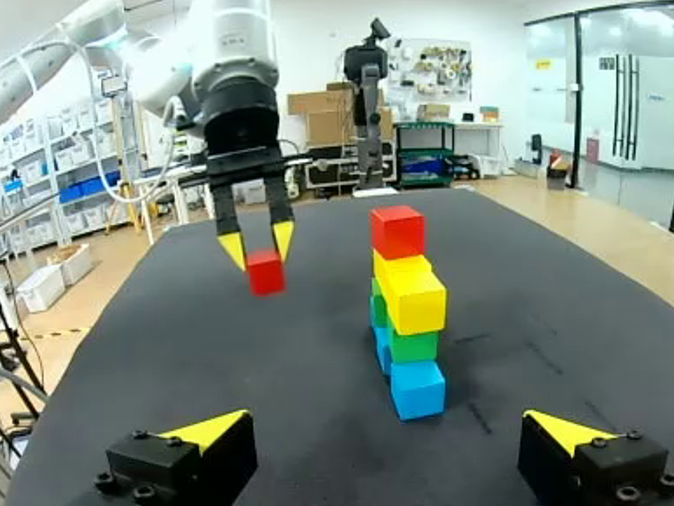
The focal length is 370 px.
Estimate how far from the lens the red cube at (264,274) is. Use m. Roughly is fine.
0.32 m.
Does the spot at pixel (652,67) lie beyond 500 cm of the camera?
Nope.
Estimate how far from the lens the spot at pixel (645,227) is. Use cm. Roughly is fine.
251 cm.
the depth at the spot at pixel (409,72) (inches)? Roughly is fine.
163 in.
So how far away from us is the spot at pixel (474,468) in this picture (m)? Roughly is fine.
0.18 m.
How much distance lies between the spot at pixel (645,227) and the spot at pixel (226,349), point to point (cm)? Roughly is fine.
364 cm.
